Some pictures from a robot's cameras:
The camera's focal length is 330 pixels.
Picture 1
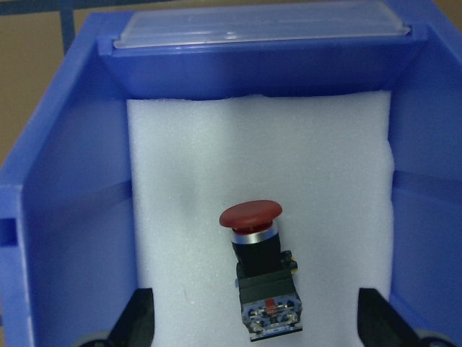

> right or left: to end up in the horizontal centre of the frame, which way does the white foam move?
Left.
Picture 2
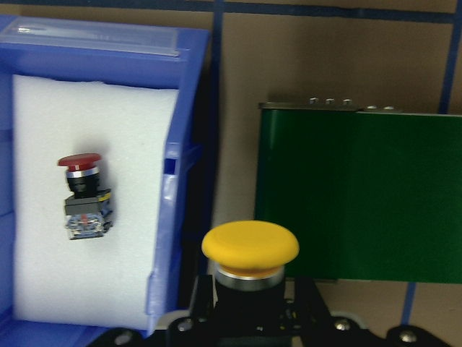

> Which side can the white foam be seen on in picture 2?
Left.
